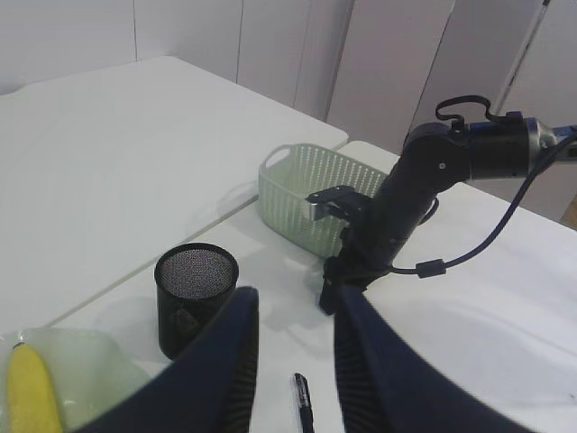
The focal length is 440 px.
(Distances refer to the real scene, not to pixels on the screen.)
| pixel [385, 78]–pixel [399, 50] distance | 0.15m |
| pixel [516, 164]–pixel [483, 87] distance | 1.67m |
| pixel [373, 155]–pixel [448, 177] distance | 0.51m |
